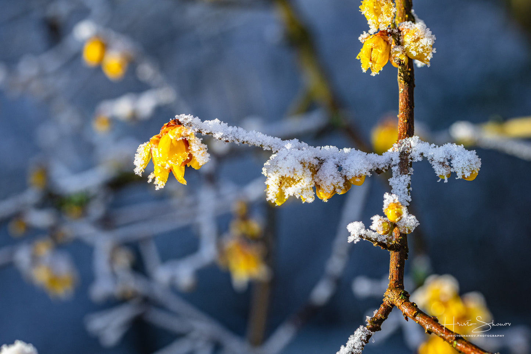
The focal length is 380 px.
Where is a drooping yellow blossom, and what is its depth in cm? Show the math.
Pixel: (171, 153)
Endpoints: (134, 169), (200, 140)
Apparent size = sqrt((200 - 134)^2 + (169 - 140)^2) = 72 px
Actual size: about 2.2 cm
Depth = focal length * actual size / apparent size = 380 * 2.2 / 72 = 11.6 cm
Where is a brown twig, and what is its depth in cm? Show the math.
Pixel: (430, 322)
Endpoints: (386, 291), (487, 353)
Apparent size = sqrt((487 - 386)^2 + (353 - 291)^2) = 119 px
Actual size: about 3.2 cm
Depth = focal length * actual size / apparent size = 380 * 3.2 / 119 = 10.2 cm
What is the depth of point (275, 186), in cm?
11.7
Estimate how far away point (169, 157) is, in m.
0.116
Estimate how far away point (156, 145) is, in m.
0.118
